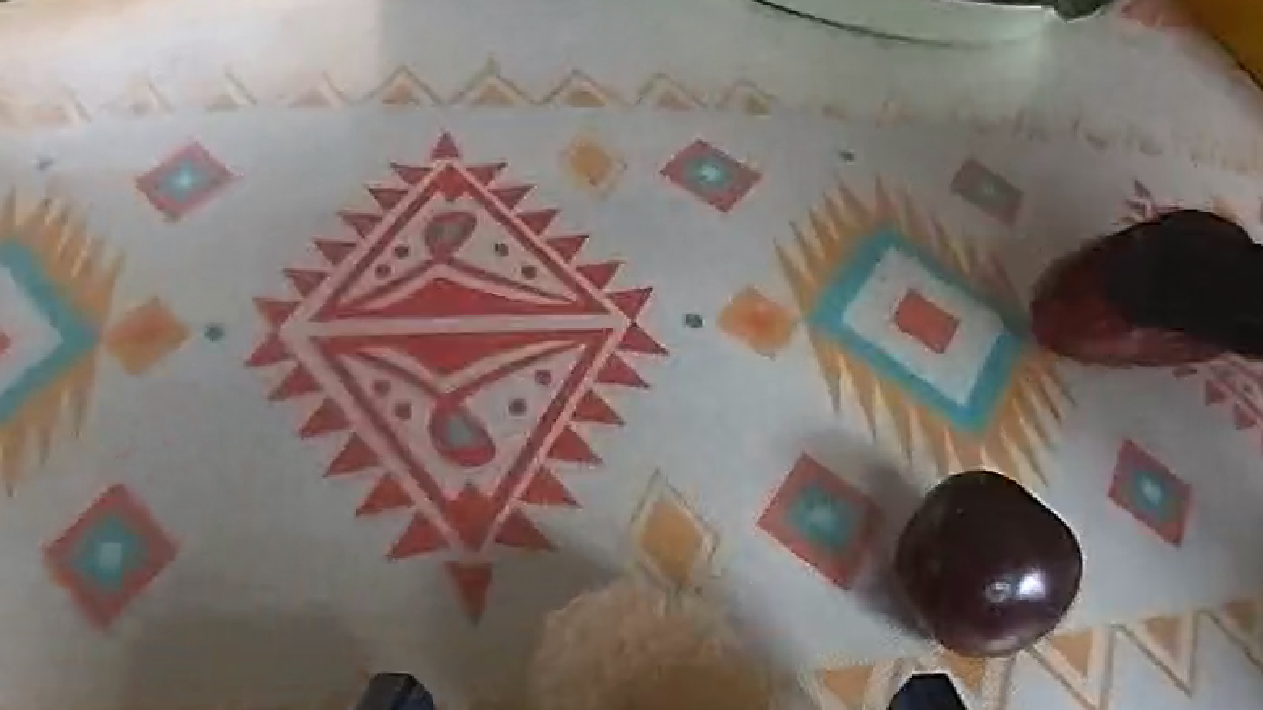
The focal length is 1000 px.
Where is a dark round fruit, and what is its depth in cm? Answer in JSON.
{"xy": [985, 560], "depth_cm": 13.7}
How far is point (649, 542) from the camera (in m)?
0.153
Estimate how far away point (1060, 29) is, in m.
0.308
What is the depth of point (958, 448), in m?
0.177
